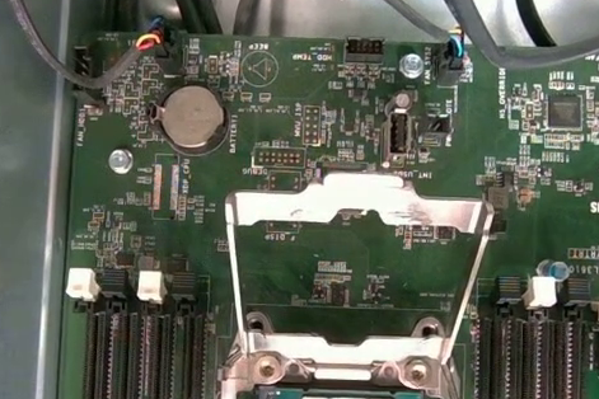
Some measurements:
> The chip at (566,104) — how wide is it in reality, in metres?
about 0.011 m
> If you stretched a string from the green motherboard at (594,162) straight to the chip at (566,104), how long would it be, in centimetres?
about 2.1 cm
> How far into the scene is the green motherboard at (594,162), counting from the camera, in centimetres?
about 16.7 cm
